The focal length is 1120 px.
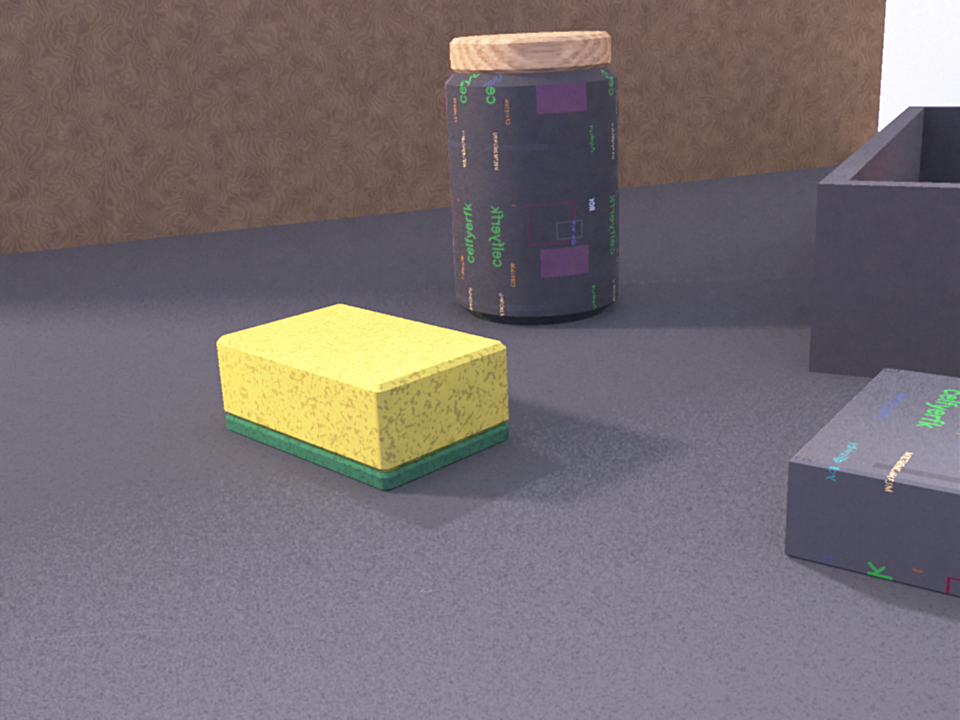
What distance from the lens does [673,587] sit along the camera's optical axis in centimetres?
28.9

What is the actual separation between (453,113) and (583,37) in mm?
68

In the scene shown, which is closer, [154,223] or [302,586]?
[302,586]

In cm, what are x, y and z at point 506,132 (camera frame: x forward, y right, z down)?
(49.6, 1.2, -10.1)

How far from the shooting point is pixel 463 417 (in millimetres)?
371

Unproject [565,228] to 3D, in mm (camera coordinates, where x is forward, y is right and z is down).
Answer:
(509, 39, -60)

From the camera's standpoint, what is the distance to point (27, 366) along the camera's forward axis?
50.0 centimetres

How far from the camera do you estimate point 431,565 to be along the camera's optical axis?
0.31m

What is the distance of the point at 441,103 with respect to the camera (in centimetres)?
82.3

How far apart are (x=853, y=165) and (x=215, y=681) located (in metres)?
0.34

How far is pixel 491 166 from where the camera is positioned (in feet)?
1.65

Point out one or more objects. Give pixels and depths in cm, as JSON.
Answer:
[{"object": "sponge", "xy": [366, 392], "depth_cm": 34.6}]

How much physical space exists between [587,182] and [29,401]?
25.6 cm

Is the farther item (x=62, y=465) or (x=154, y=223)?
(x=154, y=223)

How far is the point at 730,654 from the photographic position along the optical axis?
0.849ft

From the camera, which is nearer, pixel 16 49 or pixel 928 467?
pixel 928 467

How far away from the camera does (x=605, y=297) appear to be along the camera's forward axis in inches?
20.96

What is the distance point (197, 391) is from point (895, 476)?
28.1cm
